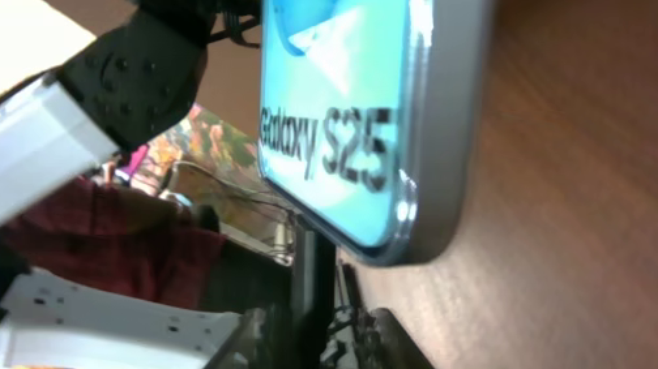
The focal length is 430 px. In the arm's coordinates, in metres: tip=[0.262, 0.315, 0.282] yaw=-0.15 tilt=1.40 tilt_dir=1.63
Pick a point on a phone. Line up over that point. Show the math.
Phone: pixel (376, 8)
Spot straight below the gripper: below the image
Gap right in the image ≈ 0.060 m
Gap up in the image ≈ -0.003 m
Image right, in the arm's axes = (cos(yaw), sin(yaw)) = (cos(-0.15), sin(-0.15)) = (0.989, -0.149)
Image up, in the arm's axes = (-sin(yaw), cos(yaw)) = (0.149, 0.989)
Move = gap right * image right + gap up * image up = 0.060 * (0.989, -0.149) + (-0.003) * (0.149, 0.989) = (0.059, -0.012) m
Target = tip + move = (0.262, 0.315) + (0.059, -0.012) = (0.321, 0.303) m
Length of the move = sqrt(0.059^2 + (-0.012)^2) = 0.060 m
Lined up to begin with (within 0.02 m)? 0.060 >= 0.02, so no
